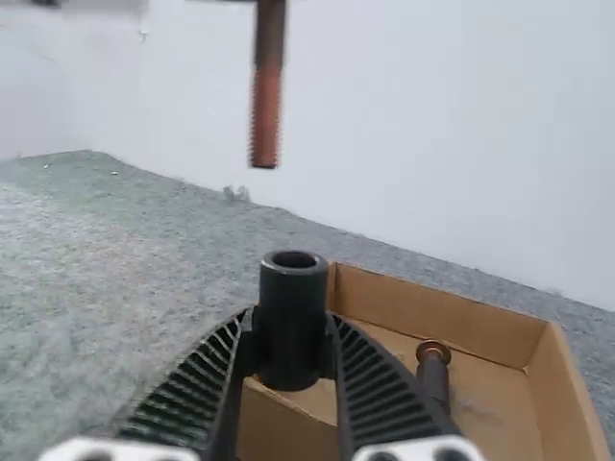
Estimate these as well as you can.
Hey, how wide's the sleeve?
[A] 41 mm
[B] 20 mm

B

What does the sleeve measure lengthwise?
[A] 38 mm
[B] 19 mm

A

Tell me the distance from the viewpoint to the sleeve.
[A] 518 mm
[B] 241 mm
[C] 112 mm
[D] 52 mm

C

